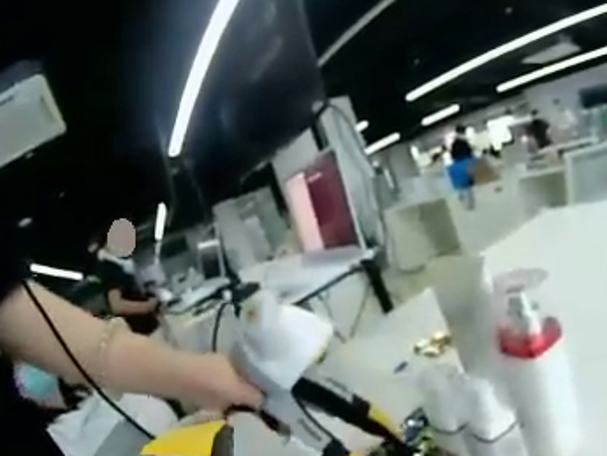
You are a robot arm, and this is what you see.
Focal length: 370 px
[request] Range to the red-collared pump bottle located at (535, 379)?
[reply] The depth of the red-collared pump bottle located at (535, 379) is 0.6 feet.
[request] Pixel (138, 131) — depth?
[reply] Looking through the camera, pixel (138, 131) is about 12.3 feet away.
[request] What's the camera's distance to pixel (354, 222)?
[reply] Pixel (354, 222) lies at roughly 2.6 feet from the camera.
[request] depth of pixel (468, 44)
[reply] The estimated depth of pixel (468, 44) from the camera is 13.8 feet.
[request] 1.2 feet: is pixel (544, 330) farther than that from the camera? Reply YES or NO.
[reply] NO
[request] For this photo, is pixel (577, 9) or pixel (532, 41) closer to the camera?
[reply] Of pixel (577, 9) and pixel (532, 41), the camera is closer to pixel (577, 9).
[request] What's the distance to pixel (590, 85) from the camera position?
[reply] Judging by eye, pixel (590, 85) is 12.1 feet from the camera.
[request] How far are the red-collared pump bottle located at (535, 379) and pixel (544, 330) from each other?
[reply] The red-collared pump bottle located at (535, 379) and pixel (544, 330) sit about 0.1 feet from each other.
